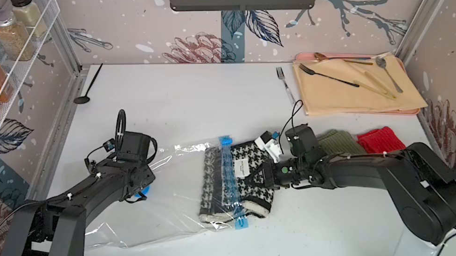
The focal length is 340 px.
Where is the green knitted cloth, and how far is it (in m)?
(339, 144), 0.967 m
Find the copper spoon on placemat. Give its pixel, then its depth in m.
(321, 57), 1.240 m
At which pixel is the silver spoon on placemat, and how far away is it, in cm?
(380, 61), 122.8 cm
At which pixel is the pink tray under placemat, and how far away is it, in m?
(307, 57), 1.241 m
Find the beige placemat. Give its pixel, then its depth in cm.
(381, 84), 116.7 cm
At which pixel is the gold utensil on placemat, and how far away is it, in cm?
(384, 92), 114.3 cm
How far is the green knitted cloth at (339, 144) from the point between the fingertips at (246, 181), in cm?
29.1
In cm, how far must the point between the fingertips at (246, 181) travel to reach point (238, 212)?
9.0
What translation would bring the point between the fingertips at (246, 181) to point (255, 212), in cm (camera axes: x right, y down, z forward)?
1.7, 5.4, -7.9
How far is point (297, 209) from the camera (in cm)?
89.3
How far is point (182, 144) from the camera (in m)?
1.001
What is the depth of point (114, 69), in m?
1.233
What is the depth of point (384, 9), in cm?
113.6
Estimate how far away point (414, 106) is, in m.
1.097
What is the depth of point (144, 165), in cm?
85.8
